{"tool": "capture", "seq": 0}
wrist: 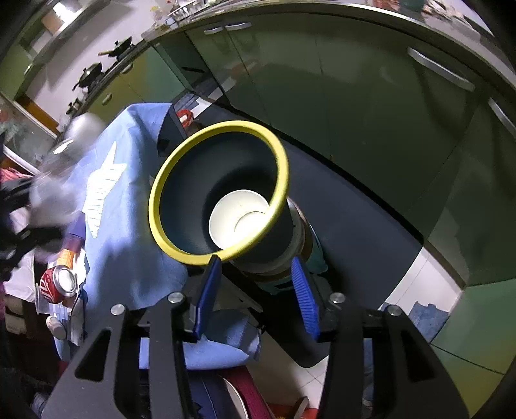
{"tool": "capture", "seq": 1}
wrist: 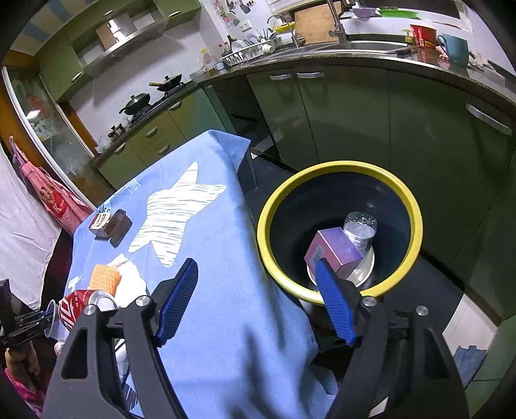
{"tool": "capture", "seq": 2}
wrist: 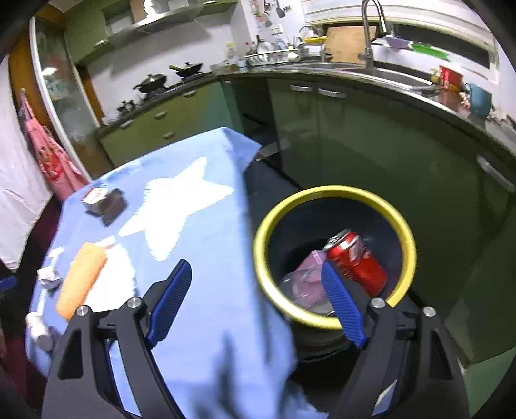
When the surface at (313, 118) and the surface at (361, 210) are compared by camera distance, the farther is the surface at (313, 118).
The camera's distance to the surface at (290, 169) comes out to 1282 mm.
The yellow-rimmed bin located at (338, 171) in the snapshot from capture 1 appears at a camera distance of 316 mm.
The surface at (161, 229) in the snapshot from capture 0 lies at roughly 285 mm from the camera.
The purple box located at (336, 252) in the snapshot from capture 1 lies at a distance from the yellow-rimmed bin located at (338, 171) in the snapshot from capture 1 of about 136 mm.
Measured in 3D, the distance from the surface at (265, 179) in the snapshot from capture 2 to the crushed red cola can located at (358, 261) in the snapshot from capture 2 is 1279 mm.
